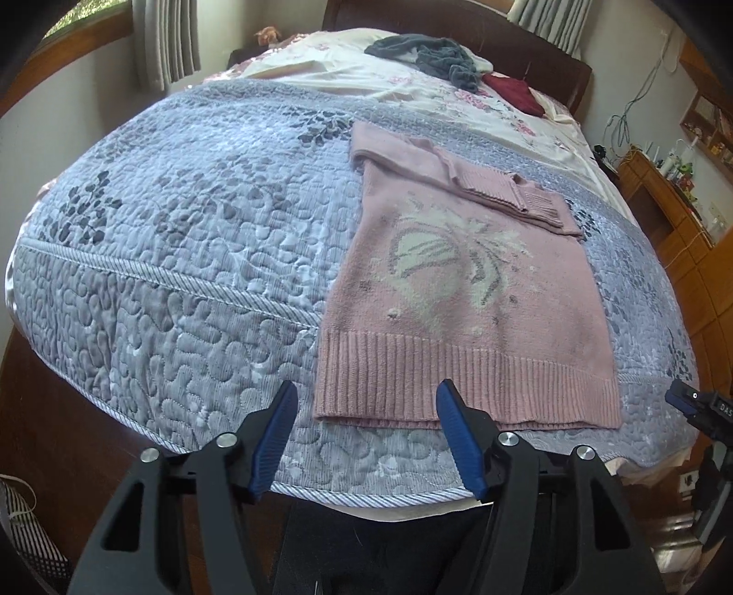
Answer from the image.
Say the depth of the pink knitted sweater at <463, 284>. In inches, please. -> 11.8 inches.
Compare the depth of the point at <304, 131> and the grey quilted bedspread at <183, 238>; which is closer to the camera? -> The grey quilted bedspread at <183, 238>.
Does the point at <256, 458> appear deeper in the image than the point at <532, 240>? Answer yes or no. -> No.
which one is more distant the point at <394, 430> or the point at <607, 271> -> The point at <607, 271>.
Is distance camera to the point at <477, 435> smaller than 1 inch? Answer yes or no. -> No.
The point at <256, 458> is how far from the grey quilted bedspread at <183, 238>? In inches, please. -> 10.6 inches.
the depth at the point at <549, 290>? In inches, please. -> 13.4 inches.
I'd like to know the distance between the pink knitted sweater at <463, 284> and the point at <394, 430>. In inches, please. -> 6.8 inches.
